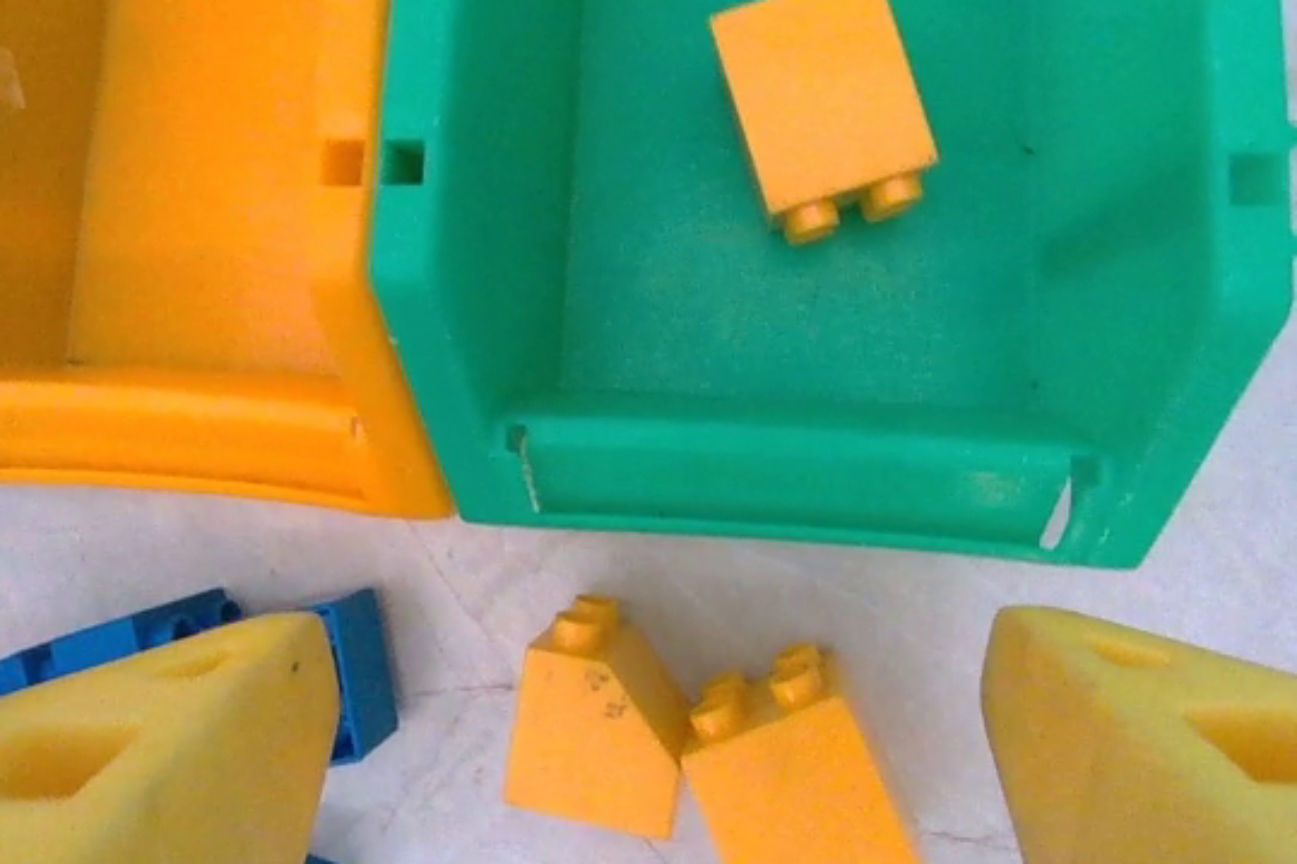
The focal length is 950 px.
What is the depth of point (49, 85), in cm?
21.2
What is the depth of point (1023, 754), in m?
0.084
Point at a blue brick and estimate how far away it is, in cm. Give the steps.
Pixel: (354, 626)
Opposite edges: (345, 597), (367, 754)
Size in the image = √((367 - 345)² + (754 - 597)²) = 159 px
True size ≈ 3.1 cm
Depth = focal length · true size / size in the image = 950 · 3.1 / 159 = 18.5 cm
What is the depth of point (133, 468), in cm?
18.1
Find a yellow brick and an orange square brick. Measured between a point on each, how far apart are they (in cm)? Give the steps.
Yellow brick: pixel (600, 708), depth ≈ 16.9 cm
Orange square brick: pixel (814, 61), depth ≈ 17.1 cm
Gap in the image plane ≈ 12.3 cm
Depth gap = 17.1 - 16.9 = 0.2 cm
Straight-line distance = √(gap in the image plane² + depth gap²) = √(12.3² + 0.2²) = 12.3 cm
